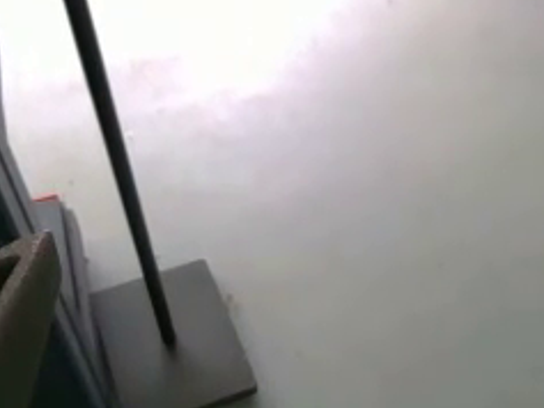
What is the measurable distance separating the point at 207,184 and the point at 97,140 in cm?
25.3

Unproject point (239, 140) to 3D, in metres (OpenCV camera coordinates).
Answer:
(-0.066, -0.129, 1.622)

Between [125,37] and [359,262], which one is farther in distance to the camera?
[125,37]

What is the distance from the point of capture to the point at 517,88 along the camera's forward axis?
68.45 inches

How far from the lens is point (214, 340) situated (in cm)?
124.6

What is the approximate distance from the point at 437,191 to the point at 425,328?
1.096 ft

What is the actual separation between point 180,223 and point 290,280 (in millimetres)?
253

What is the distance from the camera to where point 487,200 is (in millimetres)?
1508

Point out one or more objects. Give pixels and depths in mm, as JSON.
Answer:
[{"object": "floor", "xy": [542, 214], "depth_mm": 1479}]

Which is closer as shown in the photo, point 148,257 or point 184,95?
point 148,257

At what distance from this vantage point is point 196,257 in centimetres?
141.7

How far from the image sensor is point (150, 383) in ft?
3.920

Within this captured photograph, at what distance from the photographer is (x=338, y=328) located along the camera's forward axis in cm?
131.0

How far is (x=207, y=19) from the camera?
1.900 metres

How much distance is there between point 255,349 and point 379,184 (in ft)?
1.503

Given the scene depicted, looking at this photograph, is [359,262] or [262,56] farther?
[262,56]

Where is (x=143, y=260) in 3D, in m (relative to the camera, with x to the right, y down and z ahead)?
(-0.187, 0.085, 1.105)

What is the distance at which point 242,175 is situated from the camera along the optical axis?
1.557 m
